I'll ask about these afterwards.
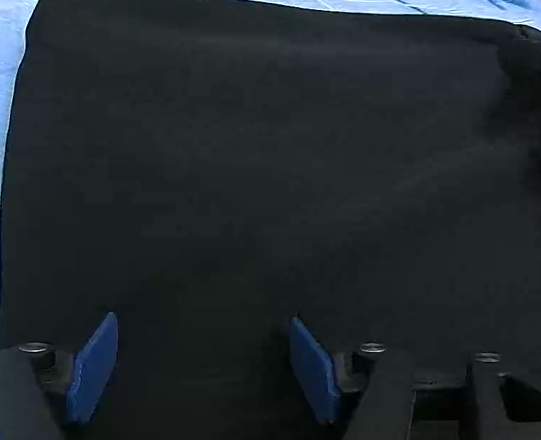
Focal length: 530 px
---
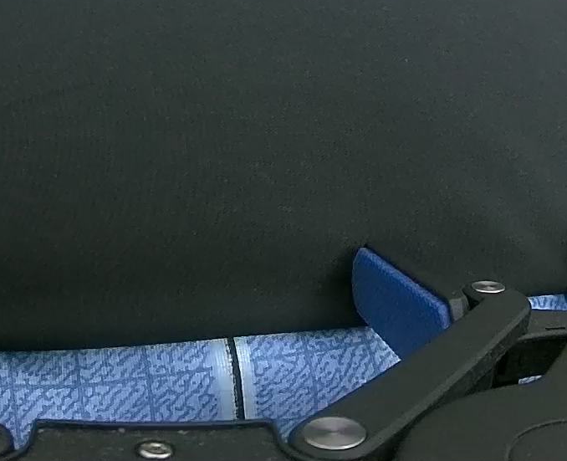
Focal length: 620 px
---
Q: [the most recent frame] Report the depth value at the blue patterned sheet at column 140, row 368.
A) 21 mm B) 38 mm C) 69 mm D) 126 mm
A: D) 126 mm
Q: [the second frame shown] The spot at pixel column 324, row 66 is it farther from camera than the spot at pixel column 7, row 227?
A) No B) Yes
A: B) Yes
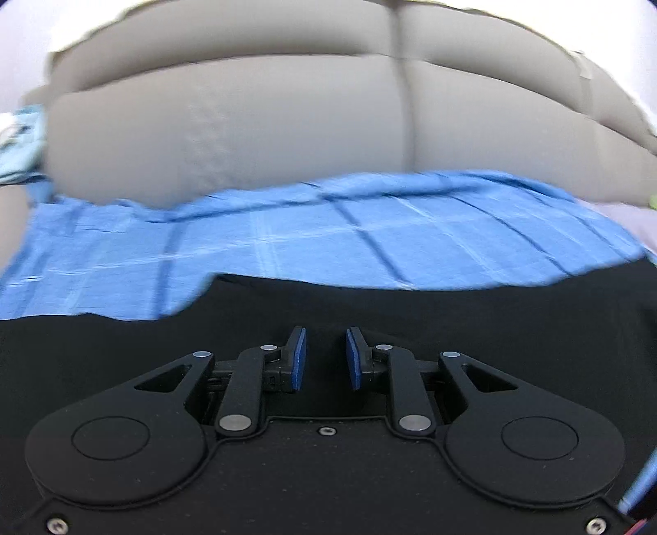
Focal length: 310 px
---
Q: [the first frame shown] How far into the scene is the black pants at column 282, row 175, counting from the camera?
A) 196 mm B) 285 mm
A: A) 196 mm
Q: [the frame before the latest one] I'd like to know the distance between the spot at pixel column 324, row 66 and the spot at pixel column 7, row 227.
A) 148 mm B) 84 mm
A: B) 84 mm
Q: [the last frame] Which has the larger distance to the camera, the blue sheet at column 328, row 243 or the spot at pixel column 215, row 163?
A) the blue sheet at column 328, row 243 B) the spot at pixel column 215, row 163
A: B) the spot at pixel column 215, row 163
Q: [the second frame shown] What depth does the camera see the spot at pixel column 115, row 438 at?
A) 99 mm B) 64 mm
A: B) 64 mm
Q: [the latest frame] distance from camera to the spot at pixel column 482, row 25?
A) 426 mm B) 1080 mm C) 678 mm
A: A) 426 mm
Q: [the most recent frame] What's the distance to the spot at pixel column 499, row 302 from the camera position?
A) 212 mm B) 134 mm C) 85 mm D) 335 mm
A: A) 212 mm
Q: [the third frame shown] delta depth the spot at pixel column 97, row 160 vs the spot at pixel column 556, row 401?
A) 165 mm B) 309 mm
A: B) 309 mm
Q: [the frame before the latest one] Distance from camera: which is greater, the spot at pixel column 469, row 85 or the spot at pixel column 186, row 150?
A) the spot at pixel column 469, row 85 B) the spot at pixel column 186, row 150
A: A) the spot at pixel column 469, row 85
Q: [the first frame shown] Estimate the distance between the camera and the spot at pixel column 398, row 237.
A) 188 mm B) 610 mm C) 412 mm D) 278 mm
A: A) 188 mm
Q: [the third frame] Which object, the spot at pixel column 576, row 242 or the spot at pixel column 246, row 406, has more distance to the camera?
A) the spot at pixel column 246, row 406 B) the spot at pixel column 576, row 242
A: B) the spot at pixel column 576, row 242
